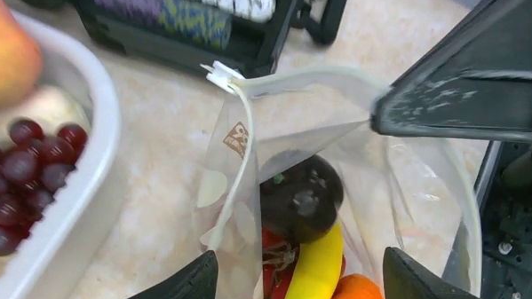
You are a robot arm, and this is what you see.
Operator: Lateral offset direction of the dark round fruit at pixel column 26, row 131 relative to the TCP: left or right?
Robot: left
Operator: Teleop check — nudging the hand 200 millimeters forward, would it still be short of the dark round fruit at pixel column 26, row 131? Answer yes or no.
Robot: no
